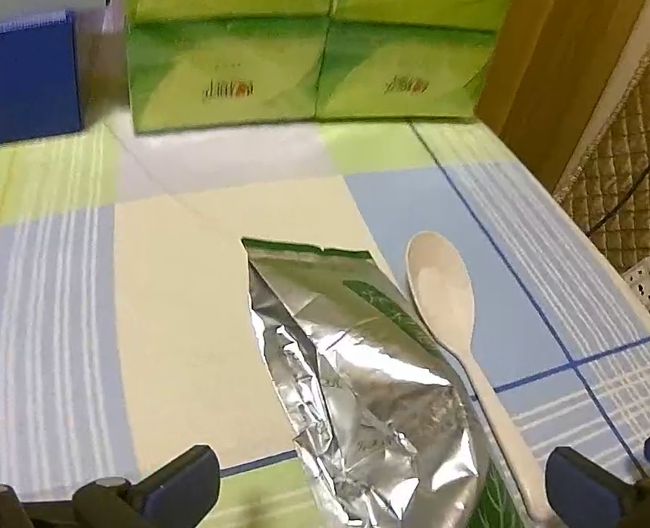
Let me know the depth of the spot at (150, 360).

23.4 cm.

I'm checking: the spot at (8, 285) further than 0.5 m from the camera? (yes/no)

No.

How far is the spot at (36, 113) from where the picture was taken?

32.6 cm.

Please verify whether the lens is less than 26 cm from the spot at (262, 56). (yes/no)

No.

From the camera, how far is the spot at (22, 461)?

18.8 cm.

